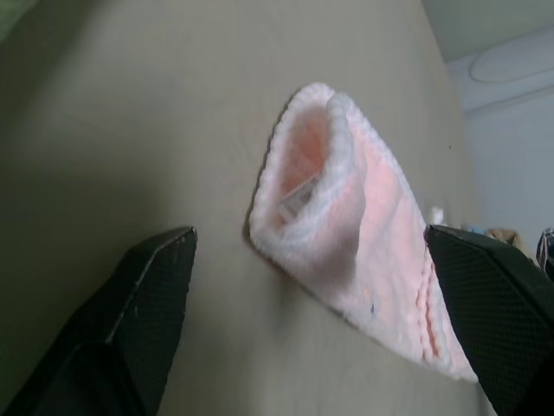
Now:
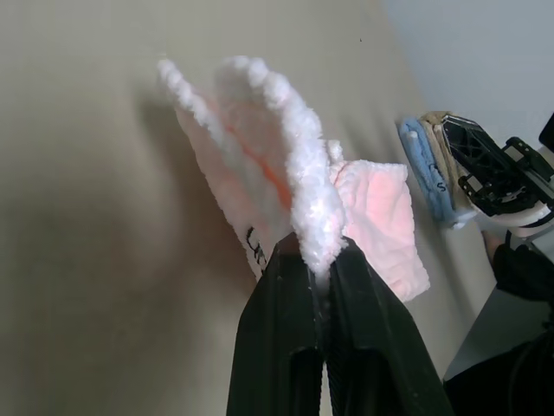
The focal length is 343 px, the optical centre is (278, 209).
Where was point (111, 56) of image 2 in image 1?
[327, 69]
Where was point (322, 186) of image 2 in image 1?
moved
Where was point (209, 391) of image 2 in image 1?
[334, 352]
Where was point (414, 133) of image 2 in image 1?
hidden
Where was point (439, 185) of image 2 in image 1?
hidden
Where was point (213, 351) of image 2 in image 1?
[341, 321]
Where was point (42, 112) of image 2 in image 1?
[294, 81]
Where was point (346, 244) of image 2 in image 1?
on the gripper
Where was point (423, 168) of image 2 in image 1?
hidden
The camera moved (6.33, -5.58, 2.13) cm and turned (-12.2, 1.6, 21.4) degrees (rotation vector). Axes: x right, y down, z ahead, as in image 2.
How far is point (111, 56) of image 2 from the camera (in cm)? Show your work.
Same point in image 1: (327, 69)
Lens distortion: small
With the camera's turn undone = (327, 69) rotated by (12.2, -1.6, -21.4) degrees = (247, -32)
Shift in x = 247 − 111 = 136 px
Pixels from centre = 247 − 278 = -31 px
Depth = (focal length × move right − pixels from centre × move ahead) ÷ shift = (343 × 6.33 − (-31) × 2.13) ÷ 136 = (2171.19 − (-66.03)) ÷ 136 = 2237.22 ÷ 136 = 16.5 cm
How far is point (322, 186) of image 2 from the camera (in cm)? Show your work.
Same point in image 1: it moved, so can't triangulate
Depth by eye ≈ 7.7 cm
